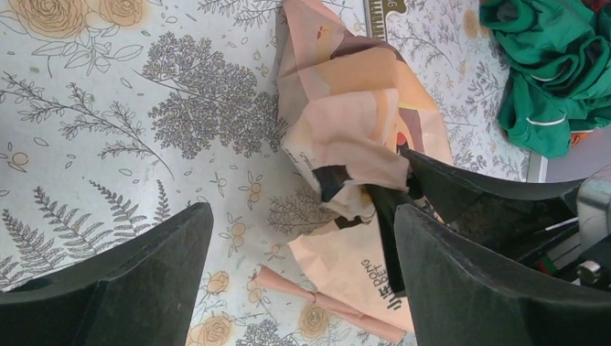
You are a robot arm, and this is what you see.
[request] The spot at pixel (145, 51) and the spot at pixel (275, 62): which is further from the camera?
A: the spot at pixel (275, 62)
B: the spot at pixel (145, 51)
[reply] A
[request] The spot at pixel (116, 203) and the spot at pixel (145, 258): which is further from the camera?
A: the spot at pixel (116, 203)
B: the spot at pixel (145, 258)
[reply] A
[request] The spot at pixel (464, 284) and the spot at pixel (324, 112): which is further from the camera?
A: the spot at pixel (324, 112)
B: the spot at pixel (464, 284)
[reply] A
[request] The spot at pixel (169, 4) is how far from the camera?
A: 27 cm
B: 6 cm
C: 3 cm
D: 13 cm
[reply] A
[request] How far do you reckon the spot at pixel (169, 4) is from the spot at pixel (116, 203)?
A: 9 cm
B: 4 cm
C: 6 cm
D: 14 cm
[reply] D
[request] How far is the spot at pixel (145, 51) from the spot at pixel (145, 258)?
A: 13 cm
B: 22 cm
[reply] B
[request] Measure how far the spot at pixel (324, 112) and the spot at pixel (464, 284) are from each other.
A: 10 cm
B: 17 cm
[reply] B
